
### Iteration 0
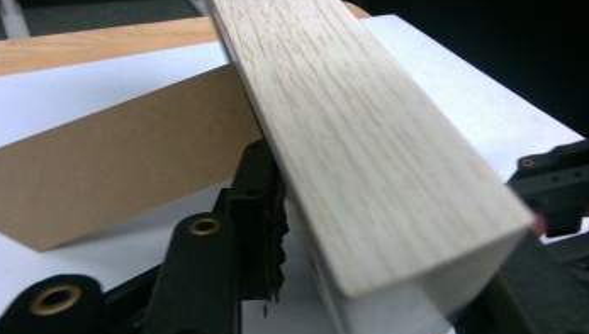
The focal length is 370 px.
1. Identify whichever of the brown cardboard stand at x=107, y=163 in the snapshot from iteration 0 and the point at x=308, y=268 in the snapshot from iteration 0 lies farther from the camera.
the point at x=308, y=268 in the snapshot from iteration 0
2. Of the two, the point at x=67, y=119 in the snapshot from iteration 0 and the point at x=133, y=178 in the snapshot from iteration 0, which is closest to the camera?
the point at x=133, y=178 in the snapshot from iteration 0

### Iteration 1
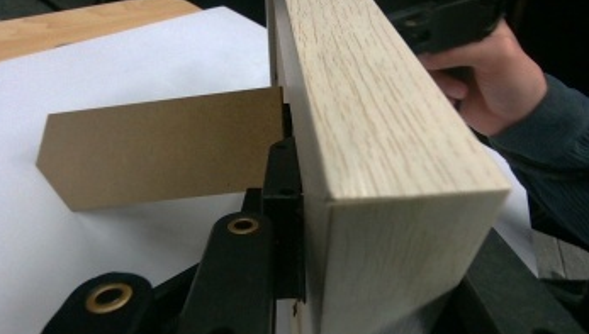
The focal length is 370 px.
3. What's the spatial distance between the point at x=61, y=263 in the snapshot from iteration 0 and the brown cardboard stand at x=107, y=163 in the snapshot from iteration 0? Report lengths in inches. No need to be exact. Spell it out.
three inches
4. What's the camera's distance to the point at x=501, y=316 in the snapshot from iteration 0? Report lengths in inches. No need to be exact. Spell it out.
two inches
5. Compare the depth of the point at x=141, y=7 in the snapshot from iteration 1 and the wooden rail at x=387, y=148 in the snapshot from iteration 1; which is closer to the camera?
the wooden rail at x=387, y=148 in the snapshot from iteration 1
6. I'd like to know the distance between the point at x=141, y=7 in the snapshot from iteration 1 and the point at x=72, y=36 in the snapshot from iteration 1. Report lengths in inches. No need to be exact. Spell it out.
five inches
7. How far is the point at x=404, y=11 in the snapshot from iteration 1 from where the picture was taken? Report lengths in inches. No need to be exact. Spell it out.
nine inches
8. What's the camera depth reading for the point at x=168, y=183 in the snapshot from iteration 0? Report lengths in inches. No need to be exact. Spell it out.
eight inches
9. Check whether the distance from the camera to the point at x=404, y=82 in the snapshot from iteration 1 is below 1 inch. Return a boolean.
false
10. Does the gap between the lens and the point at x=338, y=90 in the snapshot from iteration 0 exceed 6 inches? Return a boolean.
false
